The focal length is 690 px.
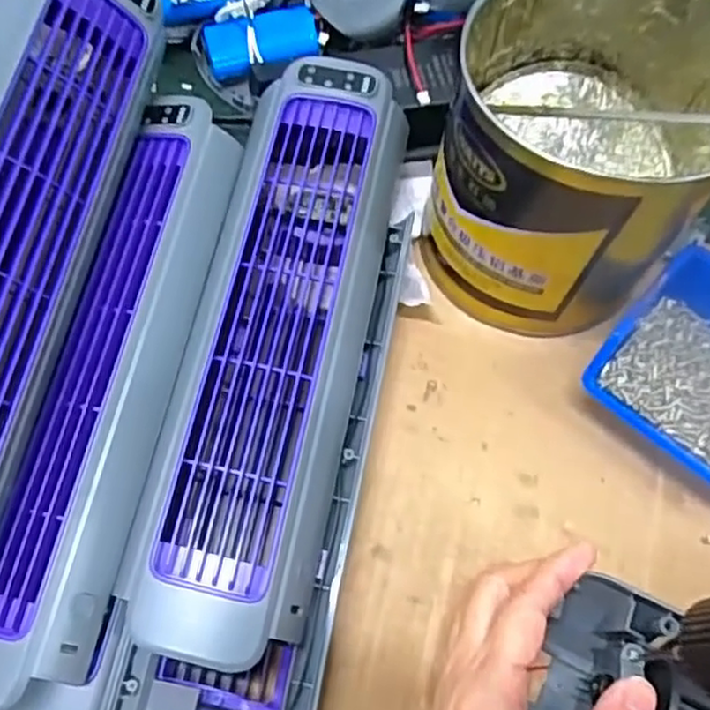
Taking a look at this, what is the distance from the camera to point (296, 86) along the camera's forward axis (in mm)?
364

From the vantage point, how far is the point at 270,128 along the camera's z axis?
0.359 m

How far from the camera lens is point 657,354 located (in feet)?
1.198

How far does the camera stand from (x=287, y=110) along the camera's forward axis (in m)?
0.361

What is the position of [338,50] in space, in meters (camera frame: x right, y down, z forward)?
(-0.012, -0.191, 0.441)

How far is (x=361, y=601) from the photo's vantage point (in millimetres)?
327

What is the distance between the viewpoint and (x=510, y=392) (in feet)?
1.197

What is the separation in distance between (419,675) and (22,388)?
0.711ft

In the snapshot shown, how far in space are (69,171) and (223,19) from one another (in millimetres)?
173

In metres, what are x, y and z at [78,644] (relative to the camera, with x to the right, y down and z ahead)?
(-0.115, 0.120, 0.274)

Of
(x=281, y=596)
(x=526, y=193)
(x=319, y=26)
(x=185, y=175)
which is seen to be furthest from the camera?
(x=319, y=26)

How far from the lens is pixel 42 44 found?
304mm

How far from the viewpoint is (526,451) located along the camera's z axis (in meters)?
0.355

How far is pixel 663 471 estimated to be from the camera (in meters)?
0.359

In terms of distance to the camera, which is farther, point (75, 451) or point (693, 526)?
point (693, 526)

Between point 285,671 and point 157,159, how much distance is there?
0.256m

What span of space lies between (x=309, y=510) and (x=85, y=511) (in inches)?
3.79

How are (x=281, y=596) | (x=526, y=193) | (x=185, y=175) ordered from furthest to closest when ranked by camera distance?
(x=185, y=175), (x=526, y=193), (x=281, y=596)

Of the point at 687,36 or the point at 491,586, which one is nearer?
the point at 491,586

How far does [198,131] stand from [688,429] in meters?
0.284

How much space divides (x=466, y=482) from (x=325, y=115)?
200 mm

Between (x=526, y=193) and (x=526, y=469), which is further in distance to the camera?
(x=526, y=469)

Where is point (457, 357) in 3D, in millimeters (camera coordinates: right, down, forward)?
(52, 2, 371)
